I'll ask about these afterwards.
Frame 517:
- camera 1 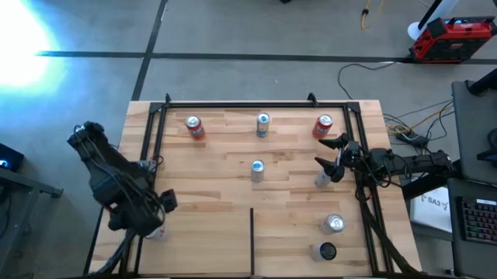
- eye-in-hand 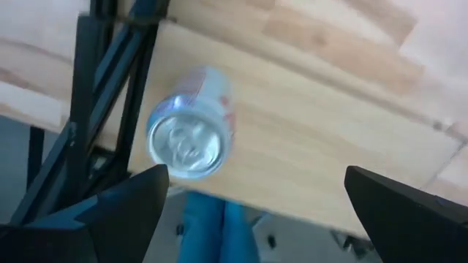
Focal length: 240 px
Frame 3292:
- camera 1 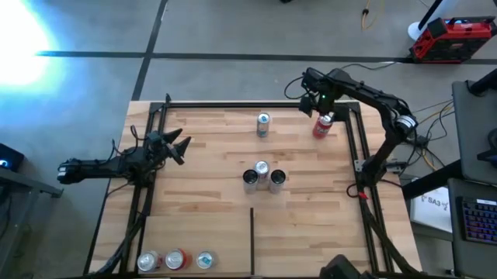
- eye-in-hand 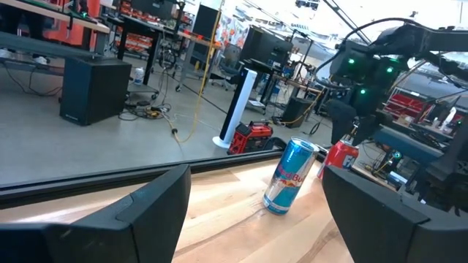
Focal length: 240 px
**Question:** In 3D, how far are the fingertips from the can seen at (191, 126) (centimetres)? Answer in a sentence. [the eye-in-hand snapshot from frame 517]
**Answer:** The can seen at (191, 126) is 6.8 cm away.

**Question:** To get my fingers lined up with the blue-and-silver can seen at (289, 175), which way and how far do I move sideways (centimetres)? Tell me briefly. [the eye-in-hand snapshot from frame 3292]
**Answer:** Looks like 7.7 cm right.

